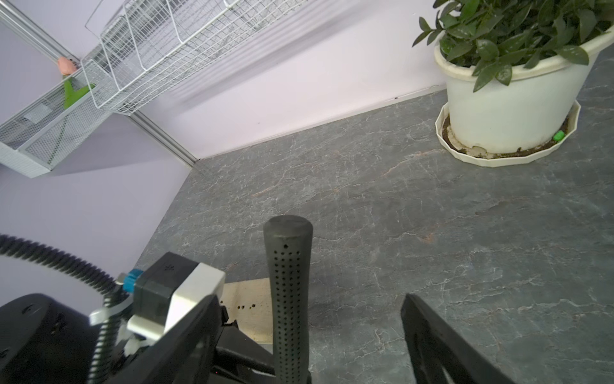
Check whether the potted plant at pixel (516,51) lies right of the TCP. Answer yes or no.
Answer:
Yes
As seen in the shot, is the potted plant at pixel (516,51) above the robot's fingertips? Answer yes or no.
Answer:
Yes.
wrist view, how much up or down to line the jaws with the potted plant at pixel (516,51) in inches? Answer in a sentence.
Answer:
The up/down offset of the potted plant at pixel (516,51) from the tool axis, in the gripper's frame, is 4.1 inches up.
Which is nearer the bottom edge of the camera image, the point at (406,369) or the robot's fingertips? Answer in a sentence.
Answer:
The point at (406,369) is nearer the bottom of the camera image than the robot's fingertips.
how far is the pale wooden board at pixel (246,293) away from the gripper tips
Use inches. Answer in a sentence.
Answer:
The gap from the gripper tips to the pale wooden board at pixel (246,293) is around 11.7 inches.
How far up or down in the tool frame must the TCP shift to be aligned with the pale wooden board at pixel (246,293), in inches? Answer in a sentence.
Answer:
The up/down offset of the pale wooden board at pixel (246,293) from the tool axis, in the end effector's frame, is 8.5 inches down.
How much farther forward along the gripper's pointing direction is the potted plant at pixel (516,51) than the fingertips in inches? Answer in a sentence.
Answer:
The forward offset of the potted plant at pixel (516,51) from the gripper's fingertips along the gripper's pointing direction is 7.0 inches.
